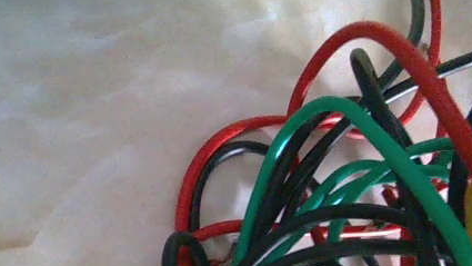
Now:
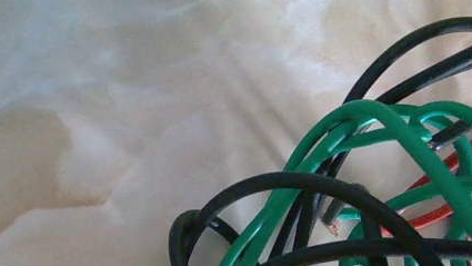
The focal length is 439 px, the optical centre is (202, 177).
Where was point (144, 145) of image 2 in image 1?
[73, 181]
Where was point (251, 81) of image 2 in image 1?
[184, 110]
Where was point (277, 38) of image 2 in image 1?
[210, 65]
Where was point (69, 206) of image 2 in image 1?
out of view
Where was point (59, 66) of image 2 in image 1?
out of view
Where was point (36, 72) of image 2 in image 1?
out of view
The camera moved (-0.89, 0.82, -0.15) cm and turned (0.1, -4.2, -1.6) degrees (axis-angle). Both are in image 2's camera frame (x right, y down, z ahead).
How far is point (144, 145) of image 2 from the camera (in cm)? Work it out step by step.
Same point in image 1: (73, 181)
Lens distortion: small
Without the rotation = (73, 181) rotated by (-0.1, 4.2, 1.6) degrees = (107, 179)
Disparity in x = 107 - 144 = -37 px
Pixels from centre = 107 - 202 = -95 px
Depth = (focal length * move right - pixels from centre * move ahead) / disparity = (439 * (-0.89) - (-95) * (-0.15)) / (-37) = (-390.71 - 14.25) / (-37) = -404.96 / (-37) = 10.9 cm
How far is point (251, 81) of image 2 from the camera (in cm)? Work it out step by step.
Same point in image 1: (184, 110)
Lens distortion: small
Without the rotation = (184, 110) rotated by (-0.1, 4.2, 1.6) degrees = (218, 111)
Disparity in x = 218 - 251 = -33 px
Pixels from centre = 218 - 202 = 16 px
Depth = (focal length * move right - pixels from centre * move ahead) / disparity = (439 * (-0.89) - 16 * (-0.15)) / (-33) = (-390.71 - (-2.4)) / (-33) = -388.31 / (-33) = 11.8 cm
